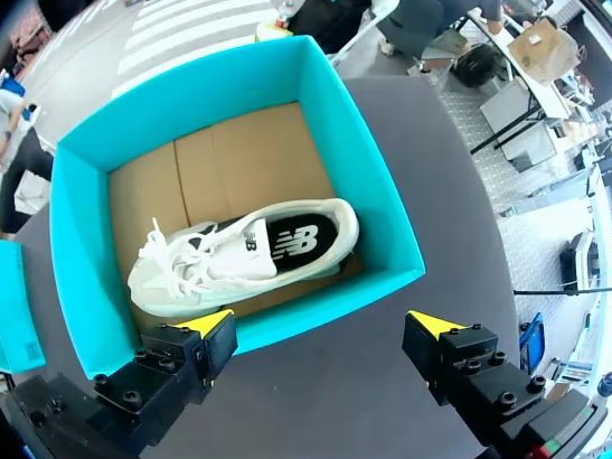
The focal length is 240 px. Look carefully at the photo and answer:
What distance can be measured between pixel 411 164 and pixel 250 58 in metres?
0.299

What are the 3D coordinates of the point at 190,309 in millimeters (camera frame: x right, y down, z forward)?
(-126, 86, 223)

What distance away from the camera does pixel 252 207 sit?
1.029ft

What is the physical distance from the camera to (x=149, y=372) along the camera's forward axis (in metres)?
0.053

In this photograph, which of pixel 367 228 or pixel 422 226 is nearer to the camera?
pixel 367 228

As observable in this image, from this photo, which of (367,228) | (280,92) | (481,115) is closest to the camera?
(367,228)

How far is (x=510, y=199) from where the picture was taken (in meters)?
1.299

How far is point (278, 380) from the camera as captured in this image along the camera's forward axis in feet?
0.924

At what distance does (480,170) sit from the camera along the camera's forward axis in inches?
51.09

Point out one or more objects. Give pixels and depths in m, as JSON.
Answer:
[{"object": "white shoe", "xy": [244, 250], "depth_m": 0.206}]

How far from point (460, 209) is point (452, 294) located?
0.501 ft

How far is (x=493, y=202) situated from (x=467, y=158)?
133.7cm

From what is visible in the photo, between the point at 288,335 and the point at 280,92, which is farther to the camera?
the point at 280,92

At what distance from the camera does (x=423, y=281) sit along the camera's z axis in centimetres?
32.5

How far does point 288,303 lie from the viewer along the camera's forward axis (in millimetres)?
276

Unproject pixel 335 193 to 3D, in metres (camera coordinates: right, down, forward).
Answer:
(0.041, -0.051, 0.327)

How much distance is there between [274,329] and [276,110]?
315mm

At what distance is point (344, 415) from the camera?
27.8 cm
